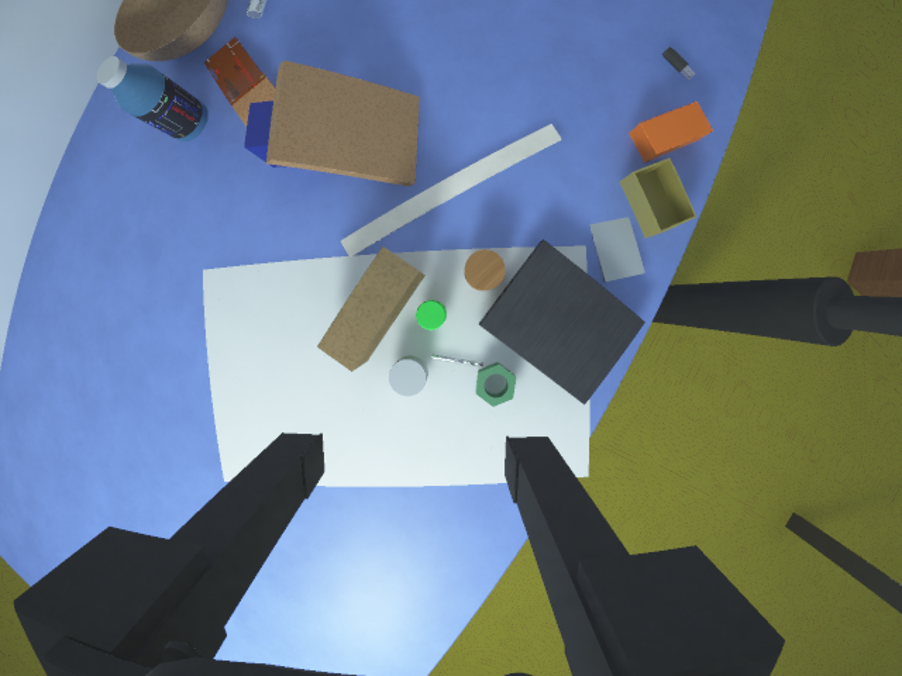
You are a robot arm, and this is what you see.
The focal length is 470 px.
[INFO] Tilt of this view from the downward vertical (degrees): 5°
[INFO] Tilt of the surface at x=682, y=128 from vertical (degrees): 90°
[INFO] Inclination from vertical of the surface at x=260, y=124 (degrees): 90°
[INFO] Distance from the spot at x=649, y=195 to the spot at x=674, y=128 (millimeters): 81 millimetres
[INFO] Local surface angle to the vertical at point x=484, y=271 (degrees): 90°
